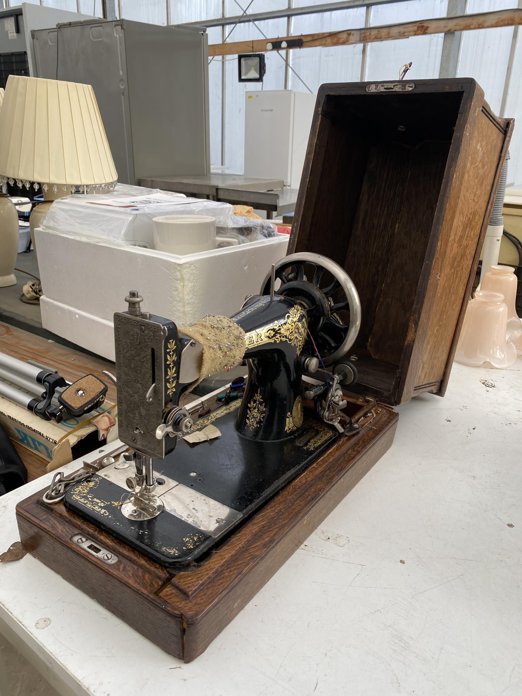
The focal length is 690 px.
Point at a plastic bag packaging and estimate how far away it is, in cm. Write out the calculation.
Position in the image: (124, 213)
Opposite edges: (43, 219), (231, 206)
Span in pixels = √((231 - 43)² + (219 - 206)²) = 188 px
Real span ≈ 29.9 cm
Distance = focal length × real span / span in pixels = 690 × 29.9 / 188 = 109.7 cm
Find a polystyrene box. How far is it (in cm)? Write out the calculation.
Position in the image: (143, 271)
Opposite edges: (43, 290), (285, 252)
Span in pixels = √((285 - 43)² + (290 - 252)²) = 245 px
Real span ≈ 37.5 cm
Distance = focal length × real span / span in pixels = 690 × 37.5 / 245 = 105.6 cm
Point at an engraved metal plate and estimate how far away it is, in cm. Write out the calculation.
Position in the image: (139, 381)
Opposite edges: (136, 317), (145, 454)
Span in pixels = √((145 - 136)² + (454 - 317)²) = 137 px
Real span ≈ 13.1 cm
Distance = focal length × real span / span in pixels = 690 × 13.1 / 137 = 66.0 cm
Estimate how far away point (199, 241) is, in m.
0.987
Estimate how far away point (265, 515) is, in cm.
71.2
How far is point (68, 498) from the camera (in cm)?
70.5
